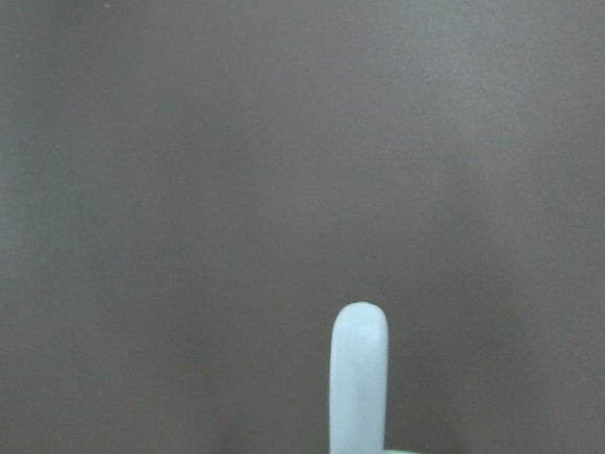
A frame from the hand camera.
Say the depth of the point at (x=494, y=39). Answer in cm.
24.9 centimeters.

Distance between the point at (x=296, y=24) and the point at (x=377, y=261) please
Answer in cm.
14.5 centimeters.

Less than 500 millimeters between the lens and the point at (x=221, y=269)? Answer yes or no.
Yes.

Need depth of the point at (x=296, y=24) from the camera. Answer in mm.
279 millimeters.

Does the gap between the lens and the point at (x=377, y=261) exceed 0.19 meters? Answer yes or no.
Yes.

